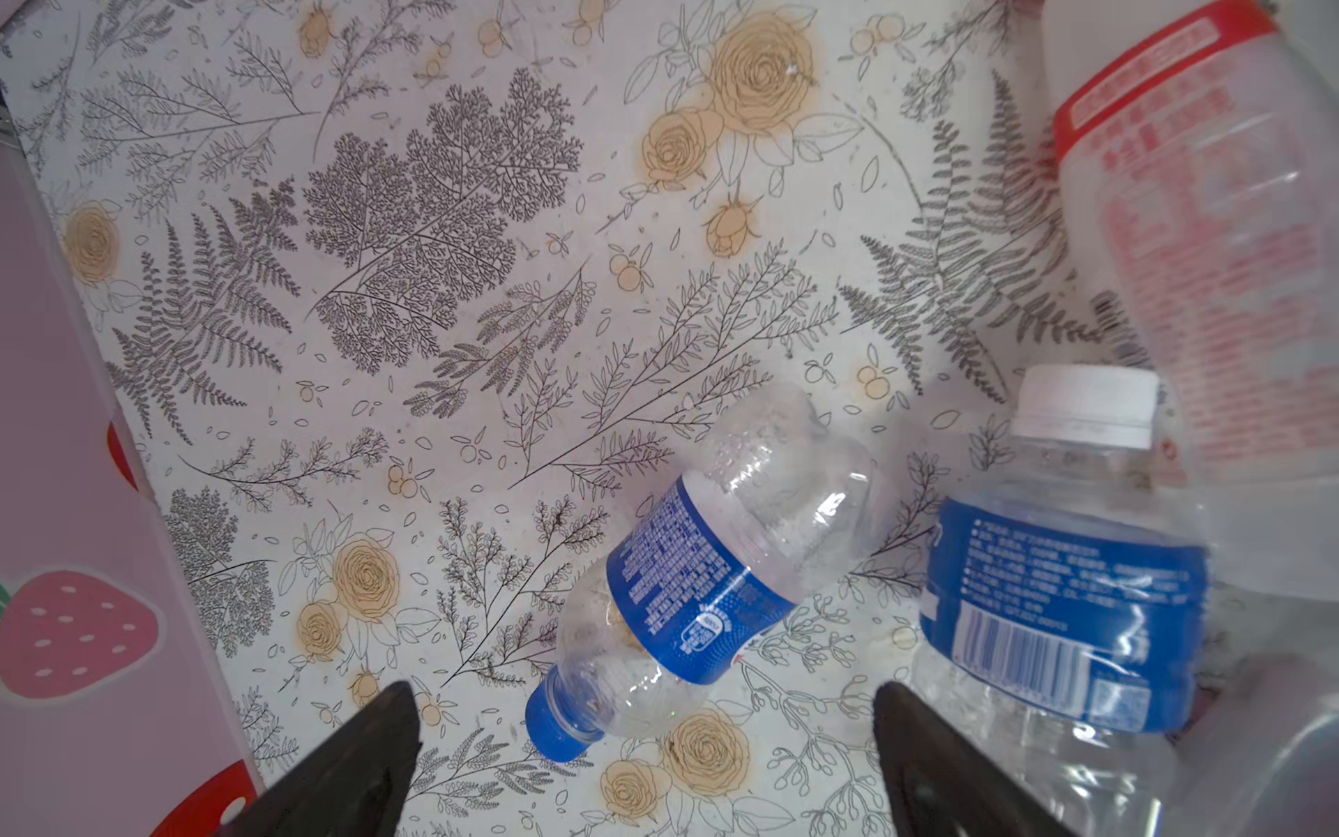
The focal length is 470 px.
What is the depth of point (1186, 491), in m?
0.130
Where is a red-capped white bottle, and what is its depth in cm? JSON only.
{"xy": [1197, 117], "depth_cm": 12.0}
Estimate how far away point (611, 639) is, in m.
0.159
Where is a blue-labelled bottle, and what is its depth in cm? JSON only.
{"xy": [755, 530], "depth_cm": 14.5}
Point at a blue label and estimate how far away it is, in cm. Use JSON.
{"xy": [1067, 617], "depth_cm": 12.1}
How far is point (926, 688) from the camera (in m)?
0.185
